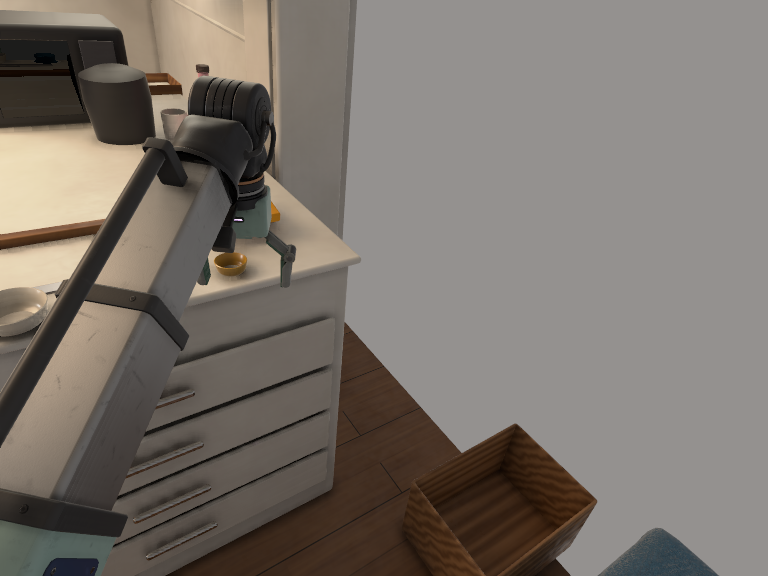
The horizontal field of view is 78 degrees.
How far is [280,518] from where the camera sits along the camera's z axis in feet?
5.100

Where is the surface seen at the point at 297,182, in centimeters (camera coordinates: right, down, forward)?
(-30.7, -37.5, 169.1)

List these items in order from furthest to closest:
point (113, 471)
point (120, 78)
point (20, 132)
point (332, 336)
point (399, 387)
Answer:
point (399, 387)
point (20, 132)
point (120, 78)
point (332, 336)
point (113, 471)

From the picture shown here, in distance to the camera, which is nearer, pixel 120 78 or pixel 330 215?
pixel 120 78

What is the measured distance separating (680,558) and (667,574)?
6.5cm

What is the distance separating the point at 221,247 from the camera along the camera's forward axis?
50.3 centimetres

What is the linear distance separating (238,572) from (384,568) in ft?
1.428

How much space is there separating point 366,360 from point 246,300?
49.09 inches

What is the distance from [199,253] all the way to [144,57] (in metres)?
3.549

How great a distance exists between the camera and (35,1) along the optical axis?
9.270 ft

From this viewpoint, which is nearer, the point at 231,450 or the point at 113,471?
the point at 113,471

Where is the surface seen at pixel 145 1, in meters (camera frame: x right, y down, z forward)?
(-1.561, -1.876, 3.117)

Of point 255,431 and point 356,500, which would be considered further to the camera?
point 356,500

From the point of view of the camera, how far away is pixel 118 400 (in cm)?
34.1

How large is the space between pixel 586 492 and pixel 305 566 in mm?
884

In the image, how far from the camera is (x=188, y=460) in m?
1.136

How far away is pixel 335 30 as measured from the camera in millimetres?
1486

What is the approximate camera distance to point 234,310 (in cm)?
102.0

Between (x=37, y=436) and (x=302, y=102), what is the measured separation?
55.90 inches

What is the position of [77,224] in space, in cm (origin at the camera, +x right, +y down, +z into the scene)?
(-68.8, -14.3, 106.9)

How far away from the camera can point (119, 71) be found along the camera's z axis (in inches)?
57.81

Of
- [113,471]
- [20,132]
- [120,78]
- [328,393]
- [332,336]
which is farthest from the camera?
[20,132]

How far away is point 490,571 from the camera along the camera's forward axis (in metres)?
1.472
